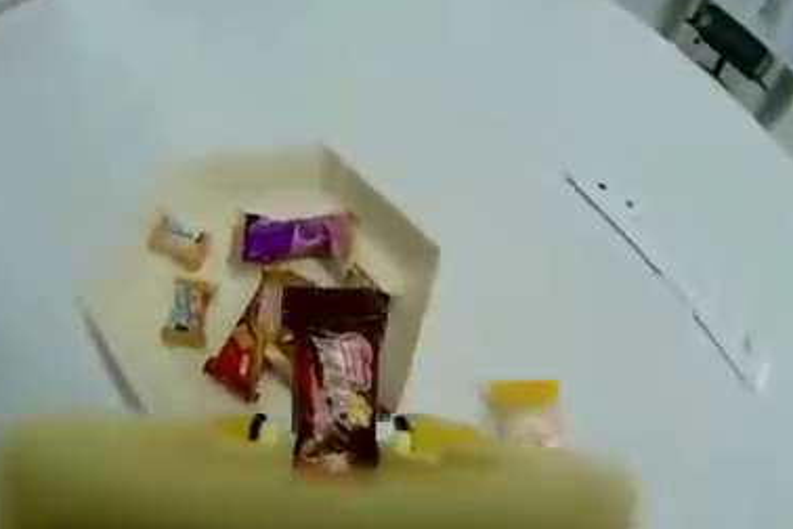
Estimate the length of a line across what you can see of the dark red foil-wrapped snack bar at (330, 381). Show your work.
True span ≈ 2.7 cm
Opposite edges: (294, 381), (376, 381)
Apparent span = 376 − 294 = 82 px
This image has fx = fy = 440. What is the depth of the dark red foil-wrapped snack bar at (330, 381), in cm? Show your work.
Distance = focal length × true span ÷ apparent span = 440 × 2.7 ÷ 82 = 14.5 cm
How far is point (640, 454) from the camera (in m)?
0.22
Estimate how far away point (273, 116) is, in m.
0.38
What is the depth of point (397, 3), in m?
0.54
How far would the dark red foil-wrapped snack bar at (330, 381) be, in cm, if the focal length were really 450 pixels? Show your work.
Distance = focal length × true span ÷ apparent span = 450 × 2.7 ÷ 82 = 14.8 cm
